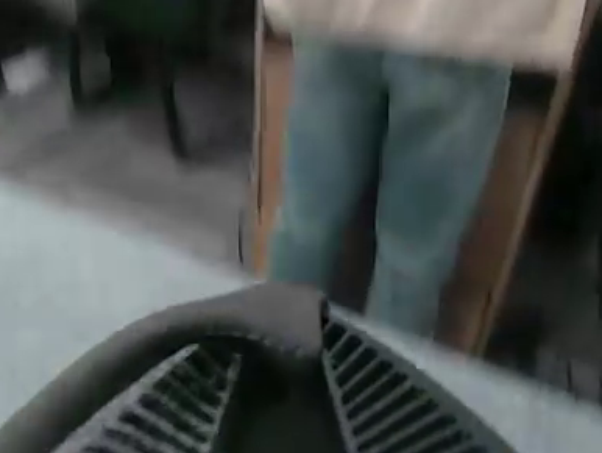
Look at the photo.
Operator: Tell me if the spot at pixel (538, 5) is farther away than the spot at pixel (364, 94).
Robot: No.
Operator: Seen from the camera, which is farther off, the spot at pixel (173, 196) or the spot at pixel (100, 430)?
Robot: spot at pixel (173, 196)
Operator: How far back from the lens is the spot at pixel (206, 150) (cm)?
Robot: 194.5
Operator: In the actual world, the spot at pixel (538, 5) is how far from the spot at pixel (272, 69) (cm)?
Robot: 49.4
